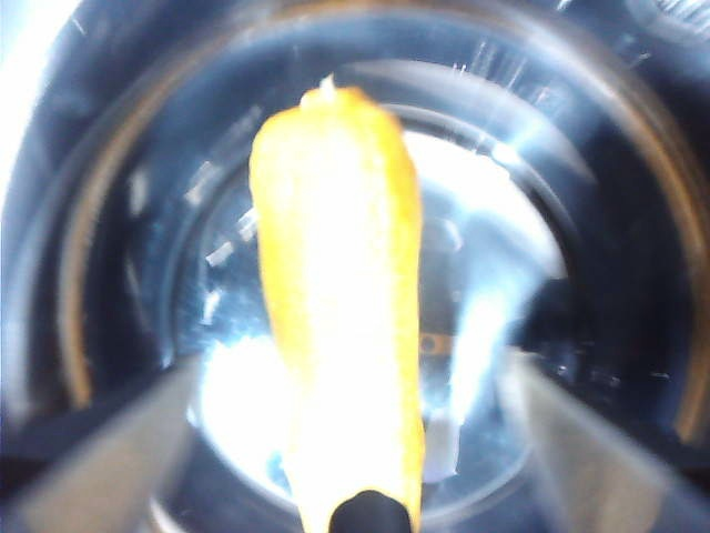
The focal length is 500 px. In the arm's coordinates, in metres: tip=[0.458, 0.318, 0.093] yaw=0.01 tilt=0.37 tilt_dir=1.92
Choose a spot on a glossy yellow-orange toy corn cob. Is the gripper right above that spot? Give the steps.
Glossy yellow-orange toy corn cob: pixel (338, 300)
Where the gripper would land: (363, 361)
Offset right in the picture: about -0.001 m
Offset up in the picture: about 0.019 m
Picture right, in the arm's axes = (cos(yaw), sin(yaw)) = (cos(0.01), sin(0.01)) = (1.000, 0.010)
Picture up, in the arm's axes = (-sin(yaw), cos(yaw)) = (-0.010, 1.000)
Move = offset right * picture right + offset up * picture up = -0.001 * (1.000, 0.010) + 0.019 * (-0.010, 1.000) = (-0.001, 0.019) m
New position = tip + move = (0.458, 0.318) + (-0.001, 0.019) = (0.457, 0.337) m
Distance to move = sqrt((-0.001)^2 + 0.019^2) = 0.019 m
Lined up (within 0.02 m)? 0.019 < 0.02, so yes
